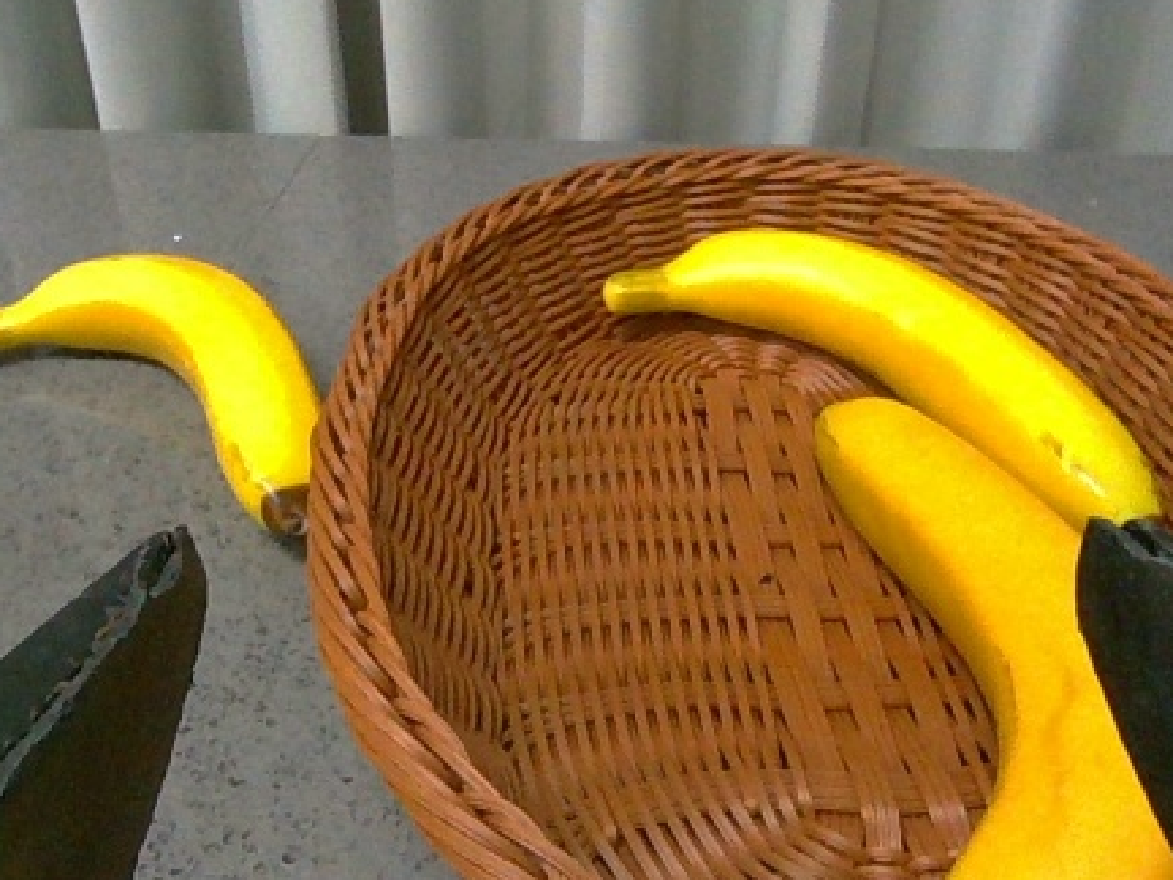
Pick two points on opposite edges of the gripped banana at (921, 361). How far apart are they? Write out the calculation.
Physical span ≈ 16.5 cm
Edges: (686, 251), (1146, 466)
Apparent span = √((1146 - 686)² + (466 - 251)²) = 508 px
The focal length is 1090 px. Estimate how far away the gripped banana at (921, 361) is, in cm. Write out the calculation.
Distance = focal length × physical span / apparent span = 1090 × 16.5 / 508 = 35.4 cm
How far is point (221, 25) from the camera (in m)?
0.65
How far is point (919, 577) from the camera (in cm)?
28.3
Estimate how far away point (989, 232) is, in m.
0.38
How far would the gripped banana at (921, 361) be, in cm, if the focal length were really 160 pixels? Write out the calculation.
Distance = focal length × physical span / apparent span = 160 × 16.5 / 508 = 5.2 cm
